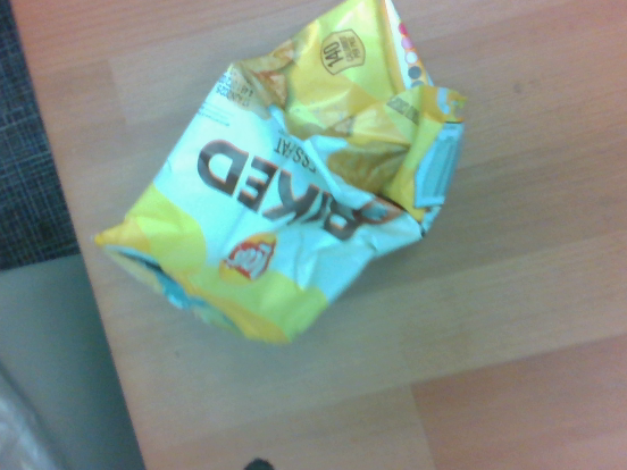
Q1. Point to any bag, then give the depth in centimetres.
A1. (294, 179), 27 cm

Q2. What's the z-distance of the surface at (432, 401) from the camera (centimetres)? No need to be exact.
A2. approximately 30 cm

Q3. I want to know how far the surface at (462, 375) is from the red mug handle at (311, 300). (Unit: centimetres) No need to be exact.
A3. no red mug handle visible

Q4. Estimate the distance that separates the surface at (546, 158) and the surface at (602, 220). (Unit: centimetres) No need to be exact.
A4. approximately 4 cm

